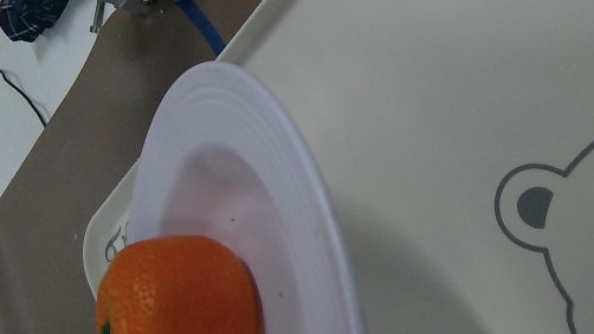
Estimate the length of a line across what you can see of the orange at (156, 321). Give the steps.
True size ≈ 5.6 cm
Endpoints: (96, 321), (258, 321)
Apparent size = 258 − 96 = 162 px
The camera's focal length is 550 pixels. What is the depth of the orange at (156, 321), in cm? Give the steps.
Depth = focal length × true size ÷ apparent size = 550 × 5.6 ÷ 162 = 19.0 cm
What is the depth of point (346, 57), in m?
0.287
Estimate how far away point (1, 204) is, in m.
0.497
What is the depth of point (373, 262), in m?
0.269
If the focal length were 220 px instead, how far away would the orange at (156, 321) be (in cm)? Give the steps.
Depth = focal length × true size ÷ apparent size = 220 × 5.6 ÷ 162 = 7.6 cm
